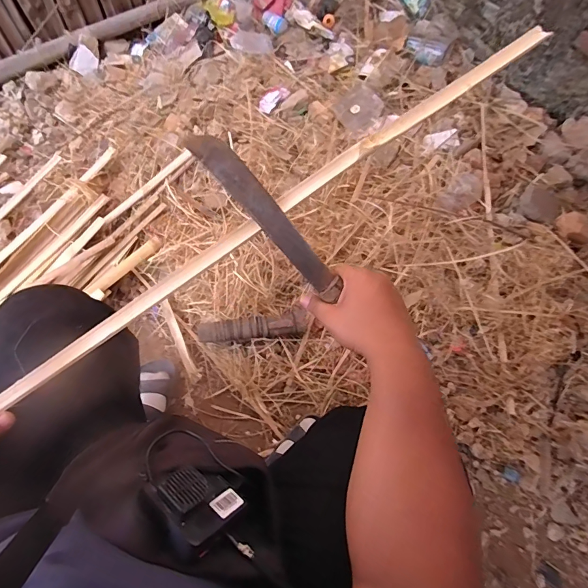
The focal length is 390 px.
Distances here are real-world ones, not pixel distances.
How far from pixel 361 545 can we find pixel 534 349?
26.99 inches

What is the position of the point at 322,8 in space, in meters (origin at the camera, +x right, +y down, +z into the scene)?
(0.071, -0.845, 1.265)

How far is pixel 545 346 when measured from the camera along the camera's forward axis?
2.849ft

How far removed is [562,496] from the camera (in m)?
0.805

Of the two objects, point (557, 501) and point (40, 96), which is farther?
point (40, 96)

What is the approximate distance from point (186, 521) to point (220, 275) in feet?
1.932

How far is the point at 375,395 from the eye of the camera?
0.384m

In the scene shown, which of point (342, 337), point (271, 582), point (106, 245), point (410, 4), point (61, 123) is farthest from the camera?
point (410, 4)

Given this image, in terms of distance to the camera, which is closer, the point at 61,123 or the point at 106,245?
the point at 106,245

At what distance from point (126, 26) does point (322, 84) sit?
599mm

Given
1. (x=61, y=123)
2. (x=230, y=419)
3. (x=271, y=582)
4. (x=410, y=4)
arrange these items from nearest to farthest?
1. (x=271, y=582)
2. (x=230, y=419)
3. (x=61, y=123)
4. (x=410, y=4)

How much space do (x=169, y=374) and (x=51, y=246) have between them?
1.409ft

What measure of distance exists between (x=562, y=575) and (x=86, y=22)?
175.3 cm

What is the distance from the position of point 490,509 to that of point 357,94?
3.414 feet

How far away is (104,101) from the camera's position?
3.558 ft

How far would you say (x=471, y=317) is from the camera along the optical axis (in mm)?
904

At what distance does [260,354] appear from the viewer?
2.726 ft

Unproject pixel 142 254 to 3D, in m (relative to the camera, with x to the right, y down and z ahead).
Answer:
(-0.356, -0.089, 0.882)

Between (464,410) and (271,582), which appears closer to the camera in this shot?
(271,582)

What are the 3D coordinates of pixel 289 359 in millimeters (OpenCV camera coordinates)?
(-15, 146, 843)

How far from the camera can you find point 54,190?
0.943 m

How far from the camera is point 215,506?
1.136 feet

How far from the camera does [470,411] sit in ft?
2.811
